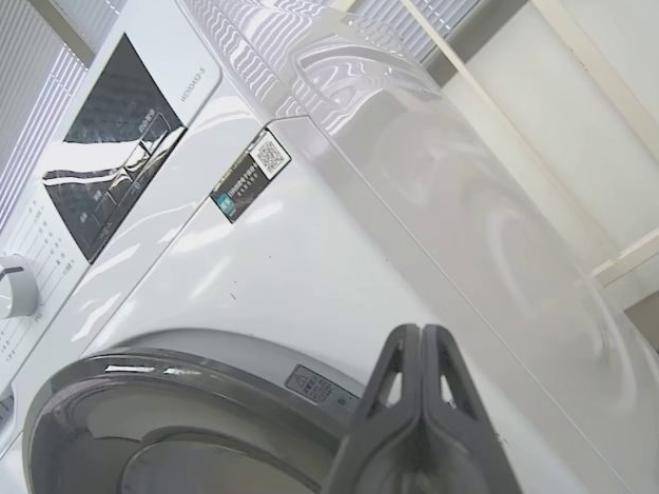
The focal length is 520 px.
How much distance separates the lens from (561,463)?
30.6cm

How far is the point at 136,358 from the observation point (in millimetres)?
380

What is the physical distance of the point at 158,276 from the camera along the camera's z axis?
1.302 ft

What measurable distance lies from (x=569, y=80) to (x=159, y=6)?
0.84 meters

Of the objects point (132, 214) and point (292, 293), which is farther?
point (132, 214)

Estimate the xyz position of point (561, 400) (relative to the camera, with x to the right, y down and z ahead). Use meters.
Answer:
(0.165, 0.110, 0.353)

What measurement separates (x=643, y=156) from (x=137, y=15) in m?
0.93

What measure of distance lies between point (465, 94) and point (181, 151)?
80.1 centimetres

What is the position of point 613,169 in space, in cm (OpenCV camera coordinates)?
(56.4, -15.6, 97.7)

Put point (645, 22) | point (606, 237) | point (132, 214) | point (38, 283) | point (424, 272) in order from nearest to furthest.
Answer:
point (424, 272), point (132, 214), point (38, 283), point (645, 22), point (606, 237)

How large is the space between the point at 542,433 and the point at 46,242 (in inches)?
16.18

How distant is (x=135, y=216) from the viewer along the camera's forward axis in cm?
39.8

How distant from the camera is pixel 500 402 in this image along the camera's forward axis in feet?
0.98

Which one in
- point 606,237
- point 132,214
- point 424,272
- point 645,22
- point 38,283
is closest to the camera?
point 424,272

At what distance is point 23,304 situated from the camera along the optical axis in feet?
1.60

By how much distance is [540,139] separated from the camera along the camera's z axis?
101.9 centimetres

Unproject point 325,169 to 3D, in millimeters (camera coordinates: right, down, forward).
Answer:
(-1, -48, 329)

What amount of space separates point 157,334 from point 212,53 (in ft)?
0.66

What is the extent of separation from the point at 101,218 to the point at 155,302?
0.08 meters

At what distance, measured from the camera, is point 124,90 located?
385mm

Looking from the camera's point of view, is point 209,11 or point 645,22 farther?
point 645,22

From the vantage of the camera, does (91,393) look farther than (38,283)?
No

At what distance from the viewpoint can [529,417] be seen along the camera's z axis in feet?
1.01
